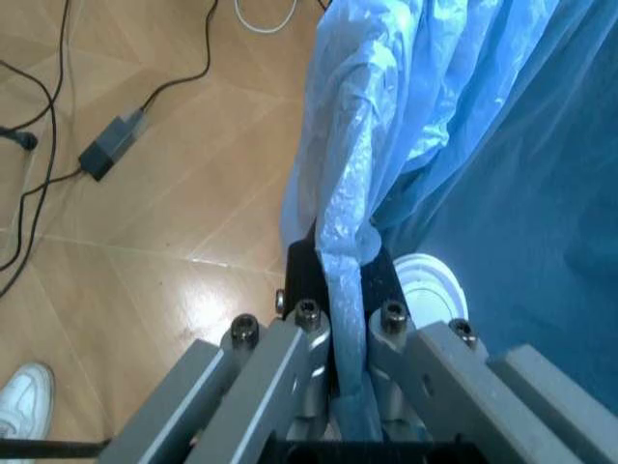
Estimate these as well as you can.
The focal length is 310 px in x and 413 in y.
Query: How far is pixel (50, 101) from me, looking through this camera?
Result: 78.6 cm.
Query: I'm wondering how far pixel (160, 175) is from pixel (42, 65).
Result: 37.8 cm.
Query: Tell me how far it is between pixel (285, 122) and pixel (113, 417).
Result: 67.8 cm.
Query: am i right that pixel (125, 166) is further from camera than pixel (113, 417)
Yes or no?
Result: Yes.
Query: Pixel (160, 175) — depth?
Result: 79.6 cm.
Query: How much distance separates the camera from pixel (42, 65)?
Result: 80.3 cm.
